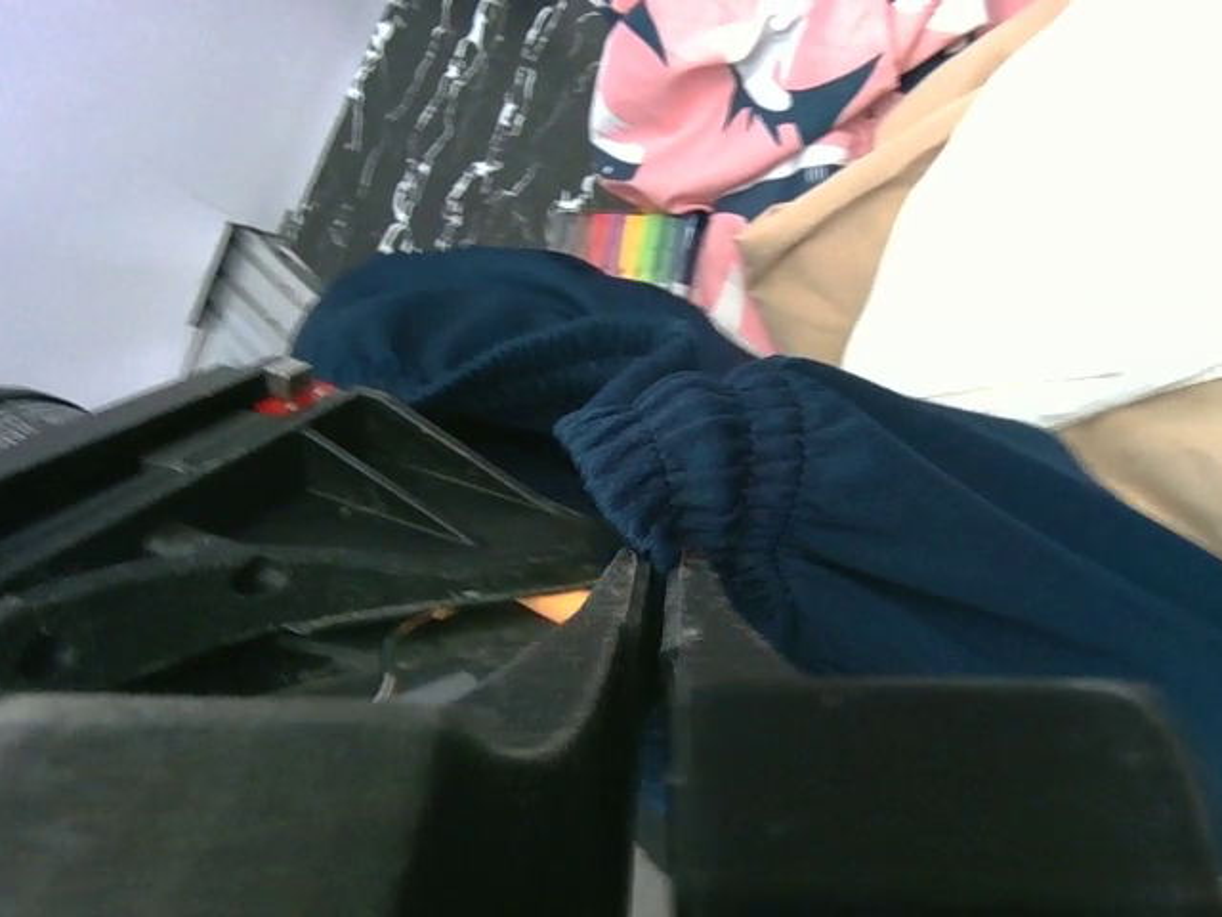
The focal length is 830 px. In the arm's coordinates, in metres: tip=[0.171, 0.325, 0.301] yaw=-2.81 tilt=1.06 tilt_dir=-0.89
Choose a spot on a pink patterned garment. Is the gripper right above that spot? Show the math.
Pink patterned garment: at (751, 86)
Going straight down, the gripper lands at: (725, 561)
Gap right in the image ~ -0.095 m, ignoring height (the point only appears right of the landing spot because of the viewpoint)
Gap up in the image ~ 0.231 m
Image right, in the arm's axes = (cos(yaw), sin(yaw)) = (cos(-2.81), sin(-2.81)) = (-0.946, -0.326)
Image up, in the arm's axes = (-sin(yaw), cos(yaw)) = (0.326, -0.946)
Move = gap right * image right + gap up * image up = -0.095 * (-0.946, -0.326) + 0.231 * (0.326, -0.946) = (0.165, -0.188) m
New position = tip + move = (0.171, 0.325) + (0.165, -0.188) = (0.336, 0.137) m
Distance to move = sqrt(0.165**2 + (-0.188)**2) = 0.250 m
Lined up (within 0.02 m)? 0.250 >= 0.02, so no
